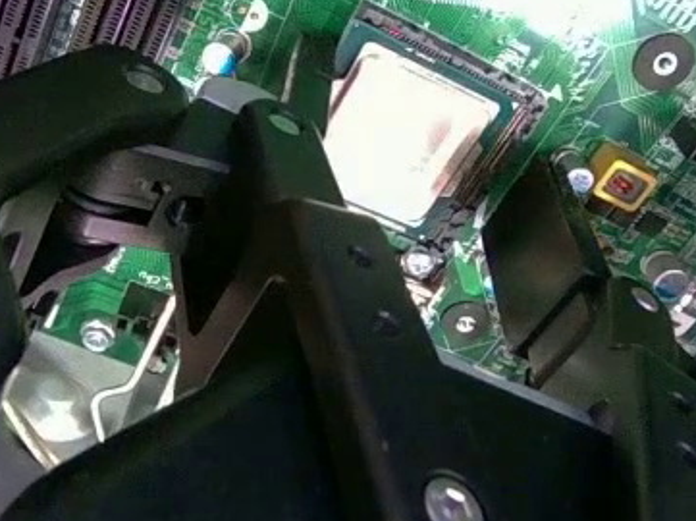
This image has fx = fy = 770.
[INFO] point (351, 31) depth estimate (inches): 5.5
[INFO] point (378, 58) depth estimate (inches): 5.5
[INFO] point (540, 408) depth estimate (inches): 3.6
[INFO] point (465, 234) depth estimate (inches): 6.7
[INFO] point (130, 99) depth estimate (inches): 3.9
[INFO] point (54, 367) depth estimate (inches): 8.1
